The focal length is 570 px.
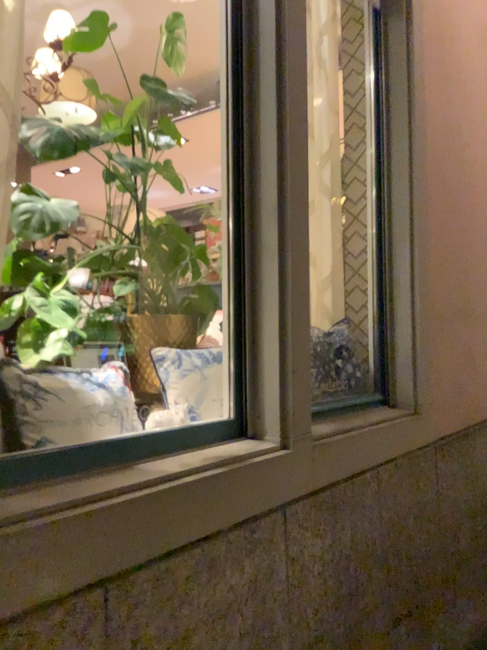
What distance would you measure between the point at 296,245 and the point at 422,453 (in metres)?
1.28

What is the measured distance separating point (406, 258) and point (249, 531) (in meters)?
1.51

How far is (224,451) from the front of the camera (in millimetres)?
1505

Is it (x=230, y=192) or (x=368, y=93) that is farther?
(x=368, y=93)

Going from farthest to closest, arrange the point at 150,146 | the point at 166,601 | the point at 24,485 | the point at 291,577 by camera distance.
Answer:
the point at 150,146
the point at 291,577
the point at 166,601
the point at 24,485

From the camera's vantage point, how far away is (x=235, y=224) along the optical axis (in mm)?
1749

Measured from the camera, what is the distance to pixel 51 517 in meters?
1.01

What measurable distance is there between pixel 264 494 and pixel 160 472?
1.20ft

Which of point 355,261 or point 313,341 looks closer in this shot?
point 313,341

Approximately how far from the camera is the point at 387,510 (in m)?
2.12

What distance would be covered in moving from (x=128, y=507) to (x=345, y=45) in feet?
8.10

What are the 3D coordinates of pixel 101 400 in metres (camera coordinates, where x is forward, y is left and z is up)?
(1.40, 0.35, -0.18)

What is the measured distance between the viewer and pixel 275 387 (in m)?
1.66

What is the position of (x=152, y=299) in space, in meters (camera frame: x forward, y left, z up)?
(2.05, 0.33, 0.09)

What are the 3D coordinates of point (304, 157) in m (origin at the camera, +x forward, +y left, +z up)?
(1.69, -0.18, 0.50)

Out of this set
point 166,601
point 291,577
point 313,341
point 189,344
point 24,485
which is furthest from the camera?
point 313,341

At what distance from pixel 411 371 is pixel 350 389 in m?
0.31

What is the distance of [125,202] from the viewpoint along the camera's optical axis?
1.99 m

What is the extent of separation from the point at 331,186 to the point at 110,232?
128cm

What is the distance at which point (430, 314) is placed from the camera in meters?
2.65

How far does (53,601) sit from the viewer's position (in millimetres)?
995

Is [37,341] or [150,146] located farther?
[150,146]

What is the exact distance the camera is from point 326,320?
111 inches
